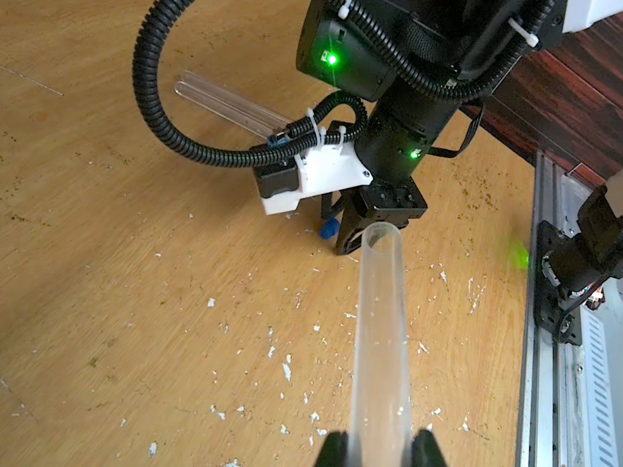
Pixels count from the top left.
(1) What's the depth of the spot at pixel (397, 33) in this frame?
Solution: The z-distance from the camera to the spot at pixel (397, 33) is 231 mm.
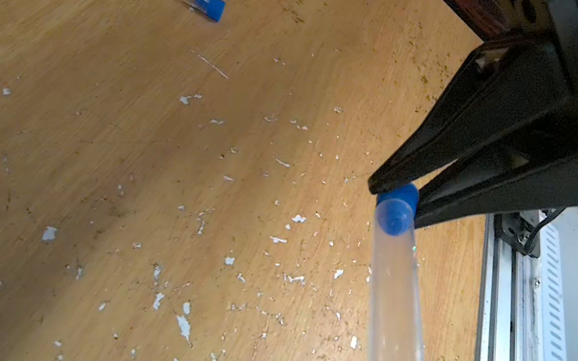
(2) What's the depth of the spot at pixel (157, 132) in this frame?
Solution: The z-distance from the camera to the spot at pixel (157, 132) is 294 mm.
